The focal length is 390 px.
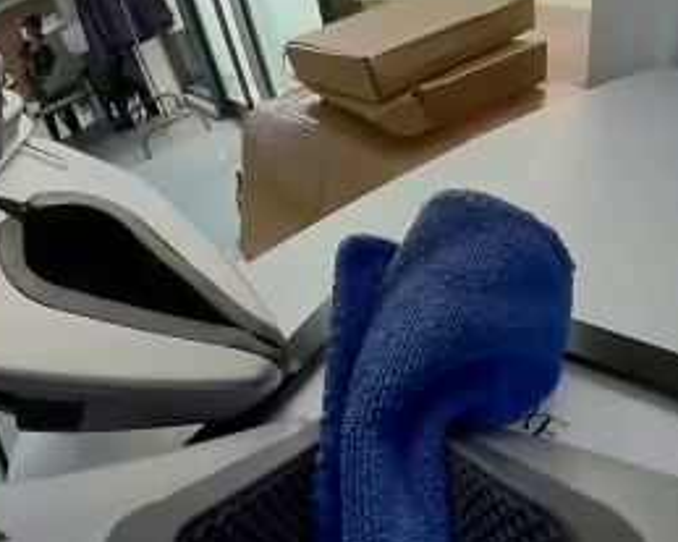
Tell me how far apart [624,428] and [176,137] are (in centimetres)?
289.9

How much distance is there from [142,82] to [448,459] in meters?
3.393

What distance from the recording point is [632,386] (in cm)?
10.3

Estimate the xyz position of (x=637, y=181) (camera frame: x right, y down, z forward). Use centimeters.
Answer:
(16.6, -4.6, 18.1)

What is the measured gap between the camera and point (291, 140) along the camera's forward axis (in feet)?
1.583

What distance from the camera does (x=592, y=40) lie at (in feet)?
1.102

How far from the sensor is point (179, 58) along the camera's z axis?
2.800 m

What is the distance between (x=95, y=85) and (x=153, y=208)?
3406 mm

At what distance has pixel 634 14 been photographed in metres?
0.283

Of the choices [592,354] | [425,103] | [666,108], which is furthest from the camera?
[425,103]

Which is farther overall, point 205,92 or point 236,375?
point 205,92

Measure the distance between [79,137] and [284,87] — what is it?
2480mm

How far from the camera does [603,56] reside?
1.107 ft

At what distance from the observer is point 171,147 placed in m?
2.438

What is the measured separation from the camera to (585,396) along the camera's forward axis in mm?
107

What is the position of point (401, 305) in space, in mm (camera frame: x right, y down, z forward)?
(16, 9, 100)

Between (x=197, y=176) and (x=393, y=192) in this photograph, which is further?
(x=197, y=176)

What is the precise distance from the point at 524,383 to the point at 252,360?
7.8 cm

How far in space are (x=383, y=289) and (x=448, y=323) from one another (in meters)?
0.020

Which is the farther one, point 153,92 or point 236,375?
point 153,92

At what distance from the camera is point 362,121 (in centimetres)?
40.8

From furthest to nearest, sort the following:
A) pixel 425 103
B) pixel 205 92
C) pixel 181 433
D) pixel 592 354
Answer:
pixel 205 92
pixel 425 103
pixel 181 433
pixel 592 354

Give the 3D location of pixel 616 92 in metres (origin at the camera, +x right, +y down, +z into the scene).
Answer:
(0.232, -0.146, 0.263)
